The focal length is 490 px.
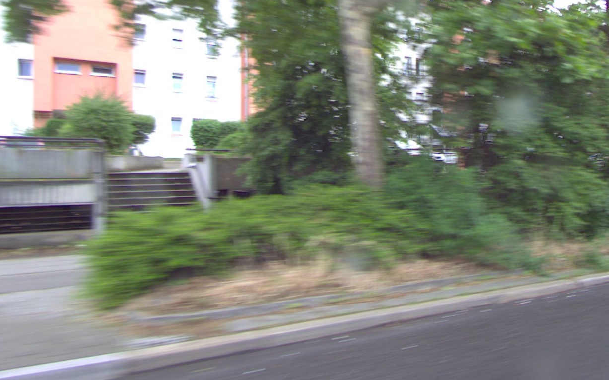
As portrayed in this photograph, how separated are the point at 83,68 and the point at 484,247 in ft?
90.2

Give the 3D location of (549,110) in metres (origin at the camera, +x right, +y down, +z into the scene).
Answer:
(3.57, -1.11, 6.77)

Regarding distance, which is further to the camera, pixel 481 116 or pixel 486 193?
pixel 486 193

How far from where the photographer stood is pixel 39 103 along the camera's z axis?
27.5m

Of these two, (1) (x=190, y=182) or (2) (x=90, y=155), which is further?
(1) (x=190, y=182)

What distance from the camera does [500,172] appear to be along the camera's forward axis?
268 inches

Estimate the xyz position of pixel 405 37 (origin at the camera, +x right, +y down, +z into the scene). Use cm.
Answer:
(163, -237, 767)

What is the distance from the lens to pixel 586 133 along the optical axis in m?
7.23

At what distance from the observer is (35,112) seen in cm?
2806

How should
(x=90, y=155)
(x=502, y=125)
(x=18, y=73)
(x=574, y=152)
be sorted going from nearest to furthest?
(x=502, y=125), (x=574, y=152), (x=90, y=155), (x=18, y=73)

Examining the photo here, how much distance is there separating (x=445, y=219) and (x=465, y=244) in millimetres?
452

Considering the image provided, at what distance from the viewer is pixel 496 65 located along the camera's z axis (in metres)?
6.33

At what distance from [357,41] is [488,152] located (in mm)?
2762

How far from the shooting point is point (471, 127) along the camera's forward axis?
23.5 feet

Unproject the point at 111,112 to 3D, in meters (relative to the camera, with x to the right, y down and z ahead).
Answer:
(-7.09, -2.80, 19.01)

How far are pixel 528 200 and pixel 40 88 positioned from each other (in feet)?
89.3

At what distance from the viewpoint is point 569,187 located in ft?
23.6

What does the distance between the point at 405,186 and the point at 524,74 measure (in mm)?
2227

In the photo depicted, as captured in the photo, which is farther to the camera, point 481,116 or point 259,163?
point 259,163

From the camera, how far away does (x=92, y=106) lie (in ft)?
62.1

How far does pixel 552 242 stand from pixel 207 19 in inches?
216

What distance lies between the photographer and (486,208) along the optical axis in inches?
277

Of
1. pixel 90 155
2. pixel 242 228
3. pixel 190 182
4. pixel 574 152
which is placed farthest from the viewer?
pixel 190 182
